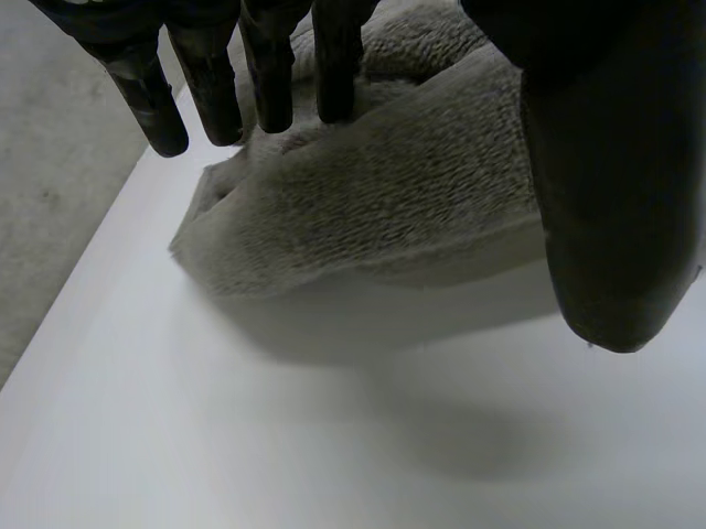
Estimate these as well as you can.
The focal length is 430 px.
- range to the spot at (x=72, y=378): 42.9 centimetres.
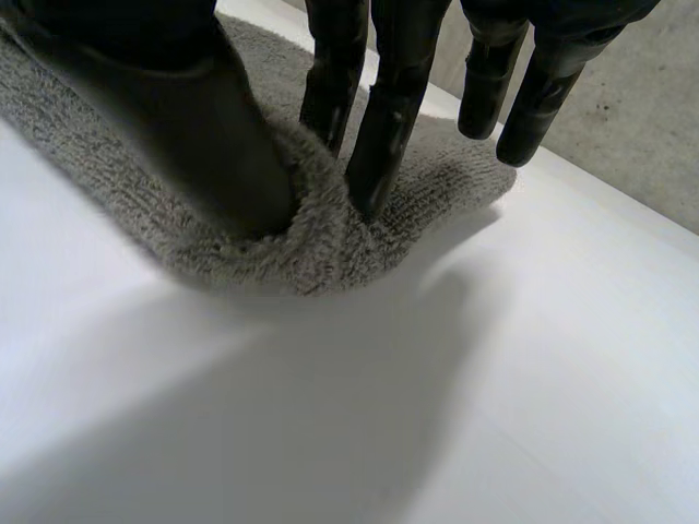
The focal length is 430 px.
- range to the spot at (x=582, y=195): 47.1 centimetres.
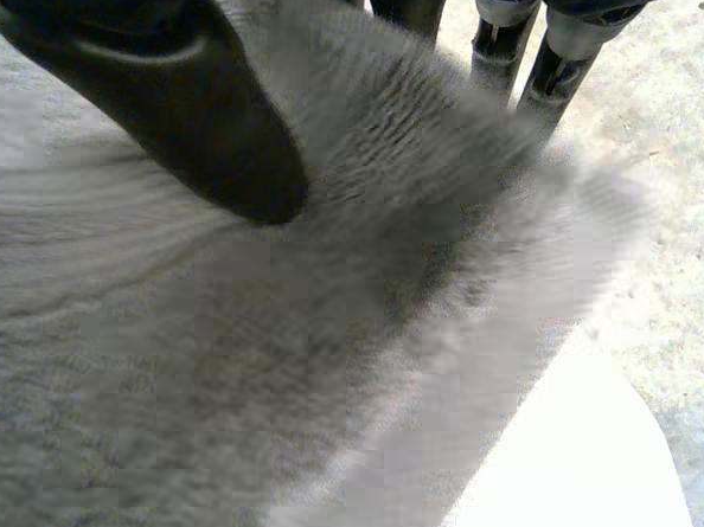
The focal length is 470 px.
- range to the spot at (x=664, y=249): 46.0 centimetres.
